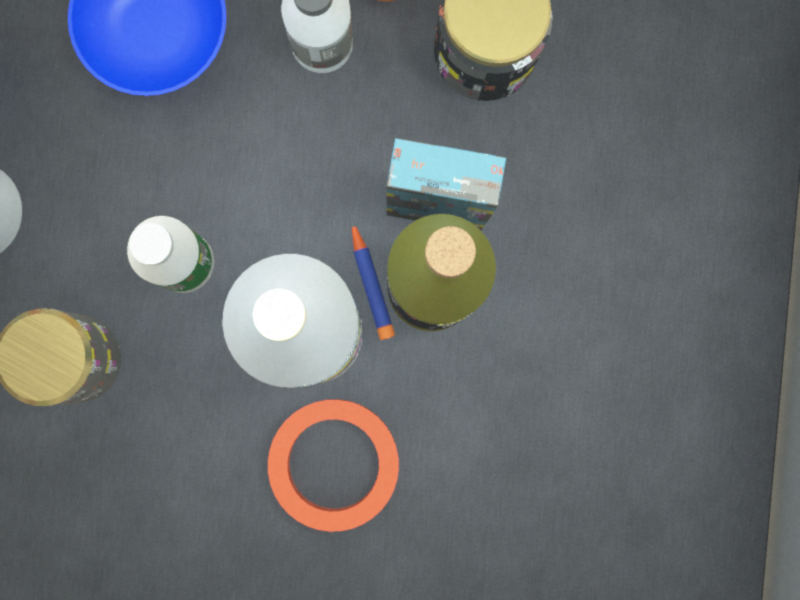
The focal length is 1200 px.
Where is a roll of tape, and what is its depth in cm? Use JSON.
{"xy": [310, 509], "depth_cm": 99.0}
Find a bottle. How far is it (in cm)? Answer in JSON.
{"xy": [439, 272], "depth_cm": 72.5}
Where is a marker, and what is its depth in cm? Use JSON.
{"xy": [371, 286], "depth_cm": 101.3}
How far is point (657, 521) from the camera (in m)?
1.017
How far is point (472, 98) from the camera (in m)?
1.029
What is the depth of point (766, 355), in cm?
102.7
